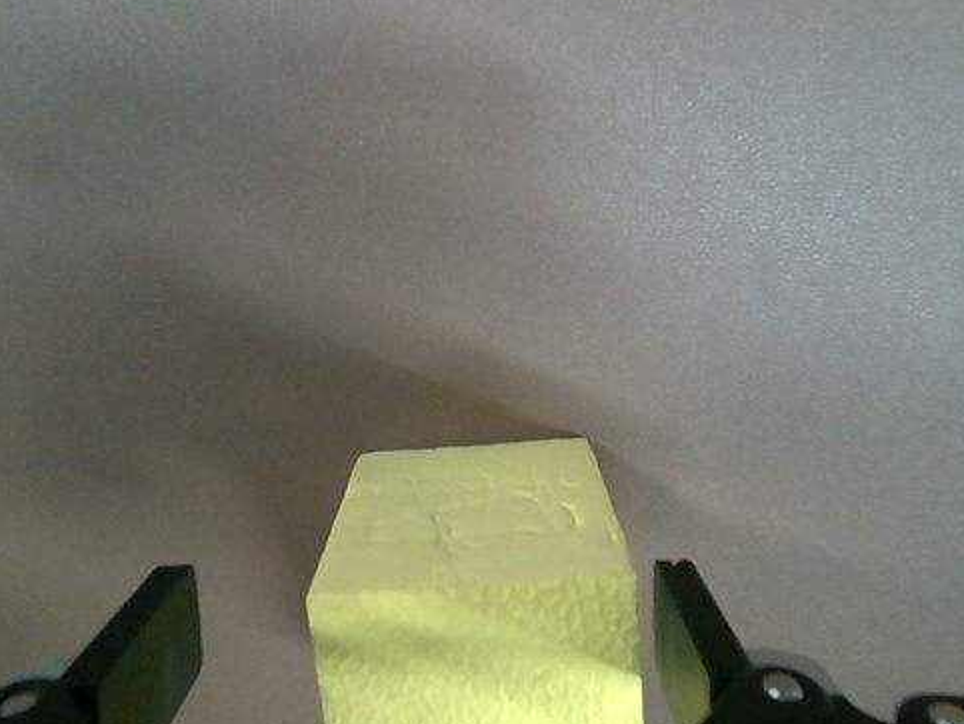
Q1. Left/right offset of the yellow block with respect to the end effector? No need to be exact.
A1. 9 millimetres to the right

